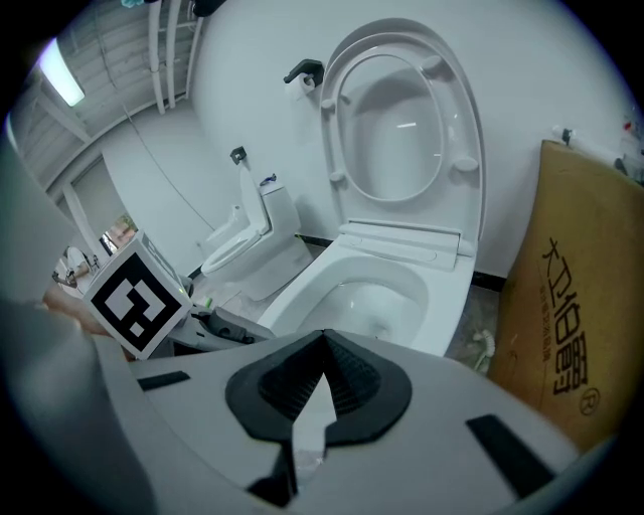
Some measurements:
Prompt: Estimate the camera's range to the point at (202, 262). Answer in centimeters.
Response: 201.8 cm

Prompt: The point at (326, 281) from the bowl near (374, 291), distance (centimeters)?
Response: 15.8 cm

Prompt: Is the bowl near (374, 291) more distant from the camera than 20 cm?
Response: yes

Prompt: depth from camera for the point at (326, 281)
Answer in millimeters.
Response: 412 mm

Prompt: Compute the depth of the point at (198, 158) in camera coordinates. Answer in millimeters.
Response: 1631 mm

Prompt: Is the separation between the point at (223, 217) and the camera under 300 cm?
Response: yes

